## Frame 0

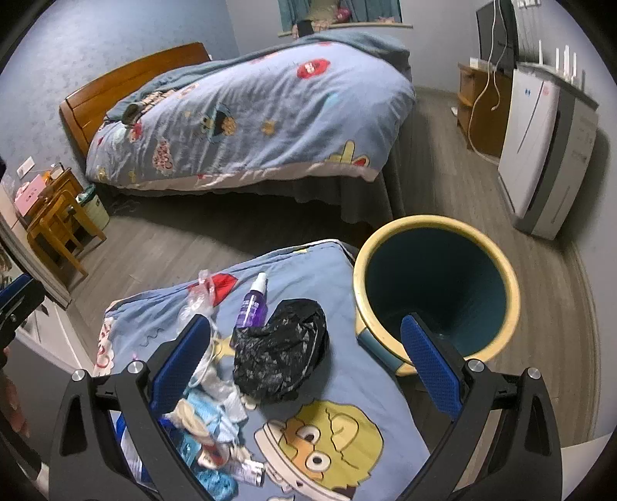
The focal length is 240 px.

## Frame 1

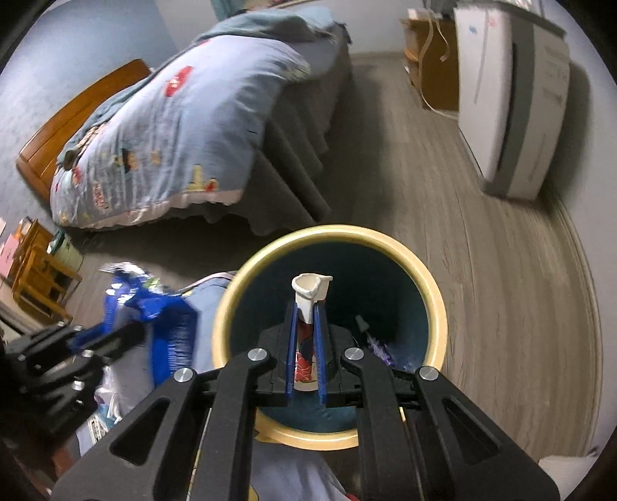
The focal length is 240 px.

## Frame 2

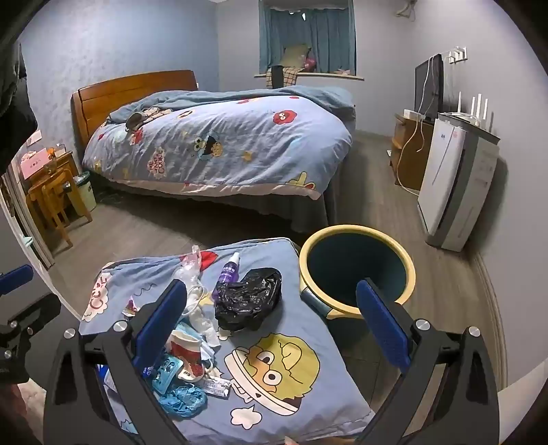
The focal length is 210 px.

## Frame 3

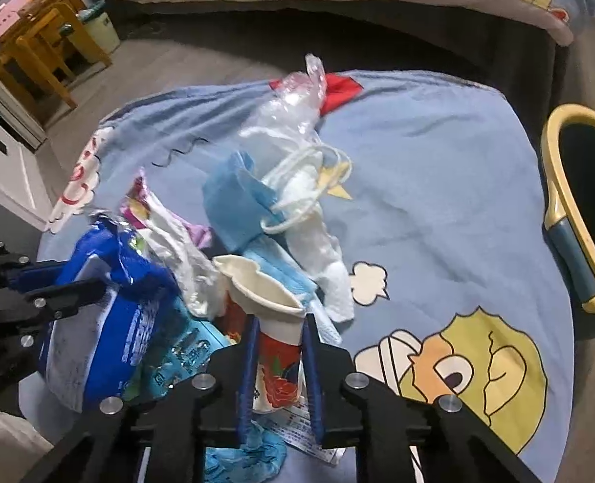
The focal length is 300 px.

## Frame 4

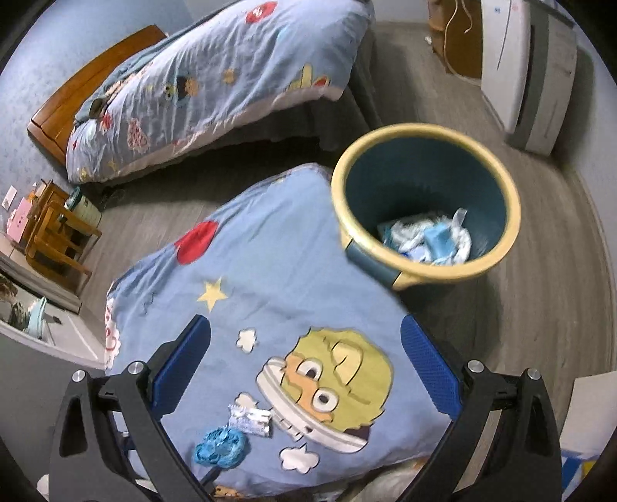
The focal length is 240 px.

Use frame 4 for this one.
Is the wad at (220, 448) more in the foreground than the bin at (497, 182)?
Yes.

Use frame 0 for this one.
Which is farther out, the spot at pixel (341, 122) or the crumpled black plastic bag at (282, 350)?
The spot at pixel (341, 122).

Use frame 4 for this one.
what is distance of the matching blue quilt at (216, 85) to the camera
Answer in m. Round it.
0.43 m.

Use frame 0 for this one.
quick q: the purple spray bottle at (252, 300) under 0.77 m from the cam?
Yes.

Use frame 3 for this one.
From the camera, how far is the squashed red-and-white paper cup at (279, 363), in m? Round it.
0.12 m.

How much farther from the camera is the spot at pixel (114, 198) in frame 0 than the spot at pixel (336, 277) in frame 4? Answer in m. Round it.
1.05 m.

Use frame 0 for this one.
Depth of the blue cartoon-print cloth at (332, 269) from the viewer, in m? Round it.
0.36 m.

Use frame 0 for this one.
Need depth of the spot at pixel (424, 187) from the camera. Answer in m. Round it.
0.84 m.

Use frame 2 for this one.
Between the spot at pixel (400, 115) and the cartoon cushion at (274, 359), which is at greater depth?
The spot at pixel (400, 115).

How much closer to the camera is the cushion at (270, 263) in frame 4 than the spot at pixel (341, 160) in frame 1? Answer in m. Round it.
0.51 m.

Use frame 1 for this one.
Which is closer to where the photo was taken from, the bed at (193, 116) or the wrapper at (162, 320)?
The wrapper.

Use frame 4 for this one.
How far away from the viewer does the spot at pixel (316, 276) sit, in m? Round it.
0.28 m.

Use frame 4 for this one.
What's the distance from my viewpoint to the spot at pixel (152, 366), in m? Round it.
0.07 m.

